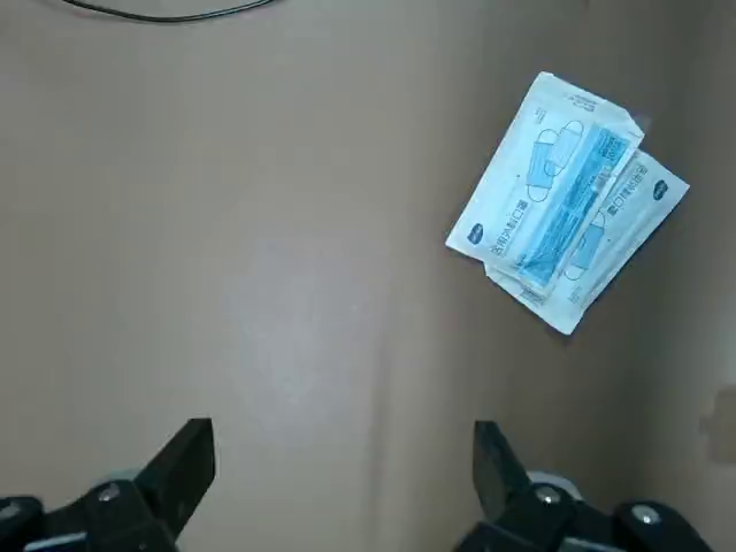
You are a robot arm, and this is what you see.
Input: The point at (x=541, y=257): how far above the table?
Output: 2.5 cm
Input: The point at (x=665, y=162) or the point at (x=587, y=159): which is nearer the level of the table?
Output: the point at (x=665, y=162)
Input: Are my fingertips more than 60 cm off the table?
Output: no
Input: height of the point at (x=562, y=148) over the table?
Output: 1.9 cm
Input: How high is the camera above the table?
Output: 59.1 cm
